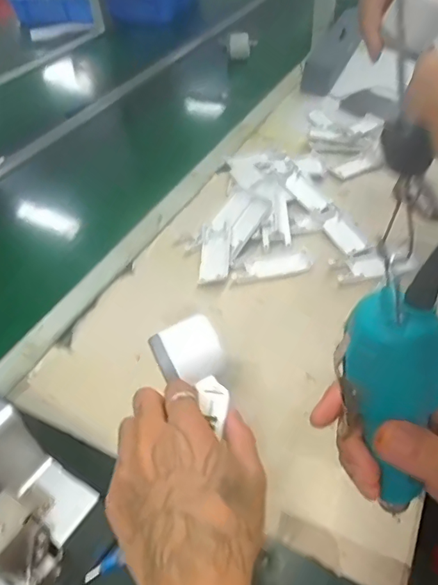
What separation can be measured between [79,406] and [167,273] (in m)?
0.205

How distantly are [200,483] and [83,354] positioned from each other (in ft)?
0.974

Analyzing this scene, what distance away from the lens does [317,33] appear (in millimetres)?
1084

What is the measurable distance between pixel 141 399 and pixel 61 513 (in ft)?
0.316

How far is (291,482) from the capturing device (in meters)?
0.431

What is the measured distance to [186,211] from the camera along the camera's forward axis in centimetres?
71.9

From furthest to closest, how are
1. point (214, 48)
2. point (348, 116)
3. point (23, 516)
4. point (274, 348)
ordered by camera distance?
point (214, 48) → point (348, 116) → point (274, 348) → point (23, 516)

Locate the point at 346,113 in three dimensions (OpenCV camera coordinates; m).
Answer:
(0.253, -0.353, 0.909)

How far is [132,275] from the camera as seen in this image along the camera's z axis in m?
0.597

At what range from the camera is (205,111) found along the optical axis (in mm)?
1561

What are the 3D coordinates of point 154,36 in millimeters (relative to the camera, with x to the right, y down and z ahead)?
(-202, -794, 1425)

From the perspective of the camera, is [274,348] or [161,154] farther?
[161,154]

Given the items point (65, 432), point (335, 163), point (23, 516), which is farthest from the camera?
point (335, 163)

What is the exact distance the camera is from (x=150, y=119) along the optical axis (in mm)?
1690

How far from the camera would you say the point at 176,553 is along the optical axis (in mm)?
248

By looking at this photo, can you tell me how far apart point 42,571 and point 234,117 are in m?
1.429

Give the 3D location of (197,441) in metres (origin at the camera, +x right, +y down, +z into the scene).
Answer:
(-0.013, 0.091, 0.279)

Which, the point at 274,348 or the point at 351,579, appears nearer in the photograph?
the point at 351,579

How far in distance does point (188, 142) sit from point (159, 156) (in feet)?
0.478

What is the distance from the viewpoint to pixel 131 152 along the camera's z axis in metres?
1.811

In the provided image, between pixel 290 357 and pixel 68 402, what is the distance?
24.0 cm

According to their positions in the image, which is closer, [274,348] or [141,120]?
[274,348]

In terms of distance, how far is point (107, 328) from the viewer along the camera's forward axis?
0.548m
